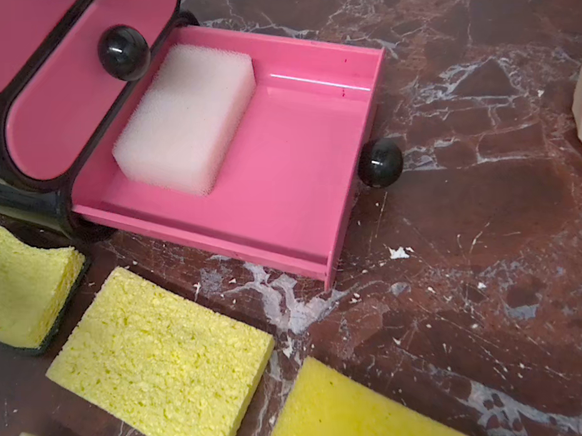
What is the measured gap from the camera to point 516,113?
321 millimetres

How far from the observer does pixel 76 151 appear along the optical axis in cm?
26.2

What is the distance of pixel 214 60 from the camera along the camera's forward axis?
0.337 meters

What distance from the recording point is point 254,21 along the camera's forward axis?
16.35 inches

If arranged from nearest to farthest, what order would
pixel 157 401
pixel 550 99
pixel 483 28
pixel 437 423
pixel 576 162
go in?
pixel 437 423
pixel 157 401
pixel 576 162
pixel 550 99
pixel 483 28

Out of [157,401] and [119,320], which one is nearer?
[157,401]

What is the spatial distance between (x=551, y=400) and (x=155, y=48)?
0.329m

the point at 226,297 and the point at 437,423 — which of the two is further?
the point at 226,297

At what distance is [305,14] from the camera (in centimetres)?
41.0

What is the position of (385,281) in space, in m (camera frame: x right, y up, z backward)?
(0.060, -0.039, -0.270)

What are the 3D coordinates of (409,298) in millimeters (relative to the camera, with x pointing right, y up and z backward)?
(73, -47, -263)

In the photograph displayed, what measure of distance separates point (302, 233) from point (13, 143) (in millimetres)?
175

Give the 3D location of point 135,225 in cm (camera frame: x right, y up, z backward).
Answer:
(-9.9, -0.5, -26.4)

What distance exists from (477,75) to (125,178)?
28.6 cm

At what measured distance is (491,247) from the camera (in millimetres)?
273

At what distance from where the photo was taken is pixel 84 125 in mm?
264

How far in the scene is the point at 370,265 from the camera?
277mm

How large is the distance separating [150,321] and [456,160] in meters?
0.235

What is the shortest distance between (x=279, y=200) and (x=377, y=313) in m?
0.100

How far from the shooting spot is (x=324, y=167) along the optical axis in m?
0.312

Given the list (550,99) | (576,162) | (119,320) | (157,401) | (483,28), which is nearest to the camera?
(157,401)

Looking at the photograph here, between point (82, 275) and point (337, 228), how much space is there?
18.7cm

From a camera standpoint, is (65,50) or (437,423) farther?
(65,50)
